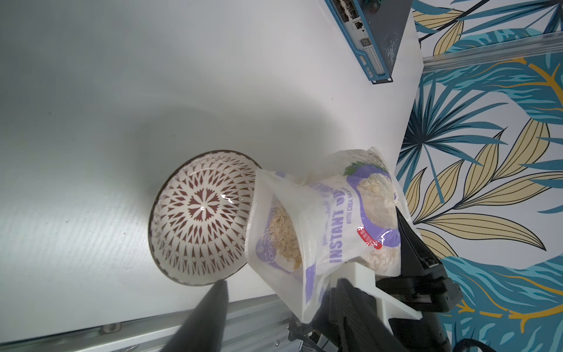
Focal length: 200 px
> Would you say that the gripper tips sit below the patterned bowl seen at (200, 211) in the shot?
yes
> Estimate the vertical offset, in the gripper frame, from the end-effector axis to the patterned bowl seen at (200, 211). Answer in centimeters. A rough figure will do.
down: 4 cm
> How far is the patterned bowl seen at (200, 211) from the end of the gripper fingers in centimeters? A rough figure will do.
around 14 cm
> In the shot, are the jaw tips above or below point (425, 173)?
below
